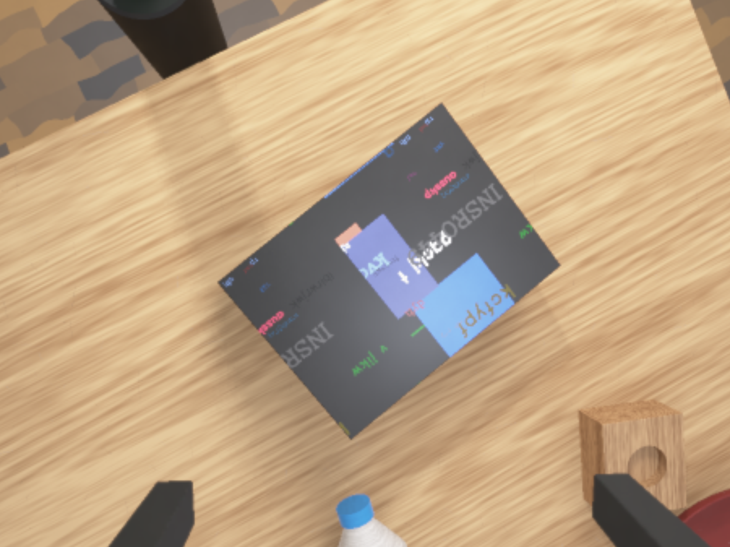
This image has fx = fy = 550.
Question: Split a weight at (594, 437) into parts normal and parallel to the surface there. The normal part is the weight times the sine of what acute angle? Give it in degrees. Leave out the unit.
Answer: 0

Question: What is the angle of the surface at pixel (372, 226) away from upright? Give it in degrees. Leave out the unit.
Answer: 90

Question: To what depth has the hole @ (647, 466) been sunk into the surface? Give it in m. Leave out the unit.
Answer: 0.011

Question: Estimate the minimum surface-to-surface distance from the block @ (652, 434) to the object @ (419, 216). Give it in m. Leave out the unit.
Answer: 0.147

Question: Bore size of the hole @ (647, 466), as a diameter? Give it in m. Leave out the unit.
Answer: 0.039

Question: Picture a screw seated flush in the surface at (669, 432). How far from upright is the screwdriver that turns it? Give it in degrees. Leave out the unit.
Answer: 0

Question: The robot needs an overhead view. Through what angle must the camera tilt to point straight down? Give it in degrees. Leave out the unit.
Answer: 9

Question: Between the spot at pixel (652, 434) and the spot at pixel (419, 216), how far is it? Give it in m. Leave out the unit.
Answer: 0.294

